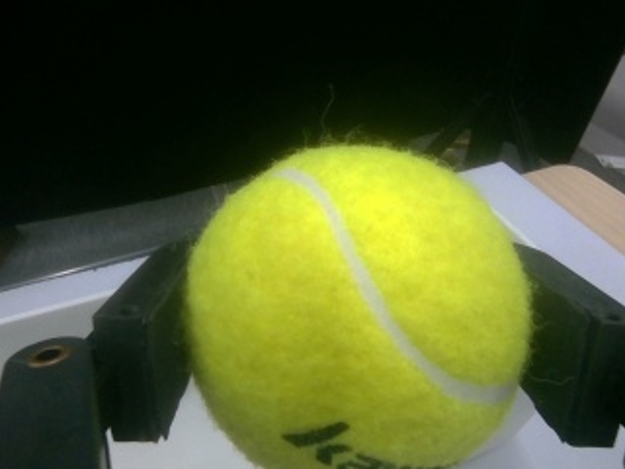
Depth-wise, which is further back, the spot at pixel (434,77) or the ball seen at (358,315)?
the spot at pixel (434,77)
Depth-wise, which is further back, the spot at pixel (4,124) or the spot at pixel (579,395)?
the spot at pixel (4,124)
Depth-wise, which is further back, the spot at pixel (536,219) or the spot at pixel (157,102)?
the spot at pixel (157,102)
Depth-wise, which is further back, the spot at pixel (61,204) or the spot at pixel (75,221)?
the spot at pixel (75,221)
